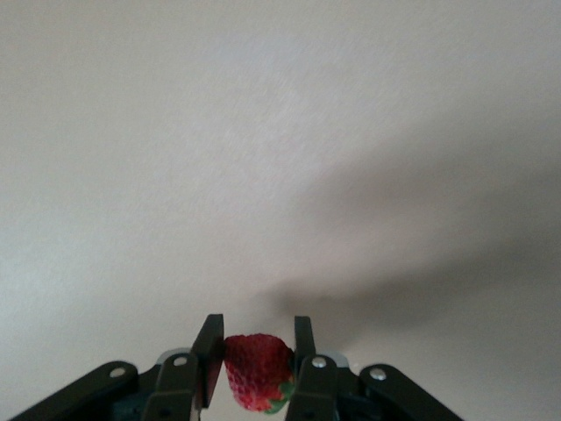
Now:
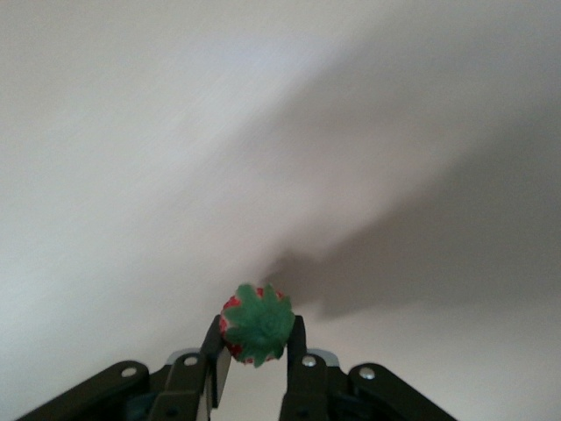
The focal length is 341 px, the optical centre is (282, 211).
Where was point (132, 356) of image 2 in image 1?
[295, 224]
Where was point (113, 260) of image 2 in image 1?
[310, 102]
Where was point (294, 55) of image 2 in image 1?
out of view
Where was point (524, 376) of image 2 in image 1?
out of view
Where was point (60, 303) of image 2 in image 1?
[231, 150]
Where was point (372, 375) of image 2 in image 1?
on the gripper
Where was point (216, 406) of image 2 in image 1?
on the gripper
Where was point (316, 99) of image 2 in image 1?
out of view
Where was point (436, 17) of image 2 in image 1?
out of view
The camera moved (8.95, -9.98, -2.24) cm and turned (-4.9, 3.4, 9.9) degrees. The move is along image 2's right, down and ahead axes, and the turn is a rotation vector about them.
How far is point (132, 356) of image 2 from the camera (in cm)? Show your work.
Same point in image 1: (295, 224)
Lens distortion: small
Without the rotation = (295, 224) rotated by (4.9, -3.4, -9.9) degrees = (274, 194)
Parallax in y = 194 - 356 = -162 px
Pixels from centre = 194 - 211 = -17 px
Depth = (focal length * move down - pixels from centre * move ahead) / parallax = (341 * (-9.98) - (-17) * (-2.24)) / (-162) = (-3403.18 - 38.08) / (-162) = -3441.26 / (-162) = 21.2 cm
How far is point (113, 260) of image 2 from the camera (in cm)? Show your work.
Same point in image 1: (310, 102)
Lens distortion: small
Without the rotation = (310, 102) rotated by (4.9, -3.4, -9.9) degrees = (268, 68)
Parallax in y = 68 - 260 = -192 px
Pixels from centre = 68 - 211 = -143 px
Depth = (focal length * move down - pixels from centre * move ahead) / parallax = (341 * (-9.98) - (-143) * (-2.24)) / (-192) = (-3403.18 - 320.32) / (-192) = -3723.5 / (-192) = 19.4 cm
